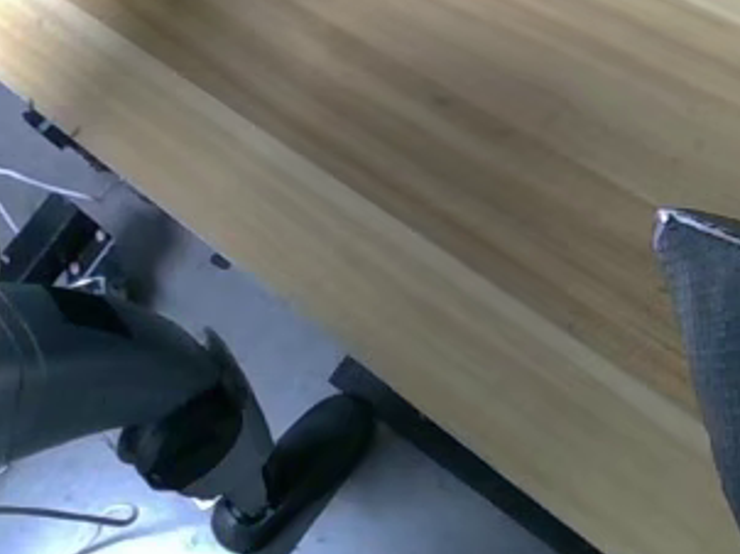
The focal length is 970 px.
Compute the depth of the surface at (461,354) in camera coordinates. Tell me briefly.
The z-distance from the camera to the surface at (461,354) is 0.366 m.
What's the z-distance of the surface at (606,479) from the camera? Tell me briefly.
The estimated depth of the surface at (606,479) from the camera is 0.343 m.
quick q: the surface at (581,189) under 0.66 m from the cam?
yes
